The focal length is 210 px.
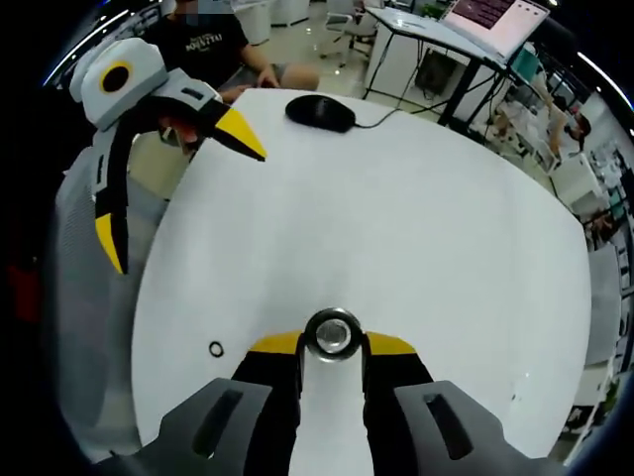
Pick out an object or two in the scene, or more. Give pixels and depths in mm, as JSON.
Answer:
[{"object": "black mouse", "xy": [321, 113], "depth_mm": 269}, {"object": "washer", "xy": [333, 335], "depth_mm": 128}]

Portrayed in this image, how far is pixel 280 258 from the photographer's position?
22.0 centimetres

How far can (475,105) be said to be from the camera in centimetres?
116.7

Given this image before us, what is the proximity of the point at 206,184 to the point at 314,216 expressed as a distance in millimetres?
156

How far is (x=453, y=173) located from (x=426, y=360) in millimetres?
278

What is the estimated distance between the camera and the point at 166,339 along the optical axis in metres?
0.18

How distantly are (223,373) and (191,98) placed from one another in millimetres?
261

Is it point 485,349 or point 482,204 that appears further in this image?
point 482,204

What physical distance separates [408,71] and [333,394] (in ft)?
6.28

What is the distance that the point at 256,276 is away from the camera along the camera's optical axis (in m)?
0.21

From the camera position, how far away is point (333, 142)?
0.913 feet

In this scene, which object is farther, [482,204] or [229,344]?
[482,204]

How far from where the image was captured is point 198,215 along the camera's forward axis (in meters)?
0.23

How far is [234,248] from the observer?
22.0 centimetres

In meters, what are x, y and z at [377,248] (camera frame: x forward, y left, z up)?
(0.231, -0.059, -0.007)

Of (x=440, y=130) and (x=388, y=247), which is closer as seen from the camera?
(x=388, y=247)

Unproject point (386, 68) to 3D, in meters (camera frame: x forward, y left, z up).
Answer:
(1.208, -0.496, 1.395)

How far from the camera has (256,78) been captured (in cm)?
67.8
